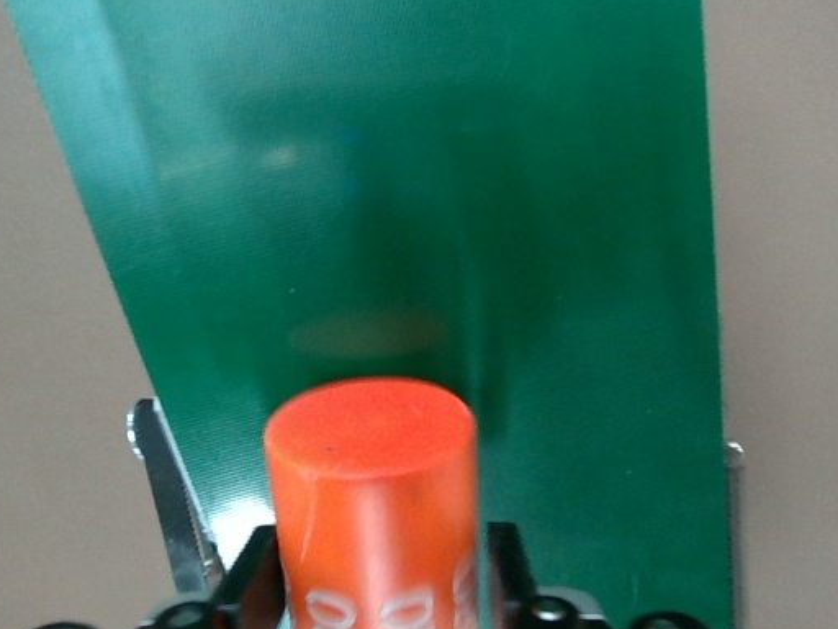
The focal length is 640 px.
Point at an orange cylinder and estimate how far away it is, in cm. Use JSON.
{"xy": [373, 474], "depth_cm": 12.1}
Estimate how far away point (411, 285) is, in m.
0.159
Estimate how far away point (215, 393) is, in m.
0.165
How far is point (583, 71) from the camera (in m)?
0.144
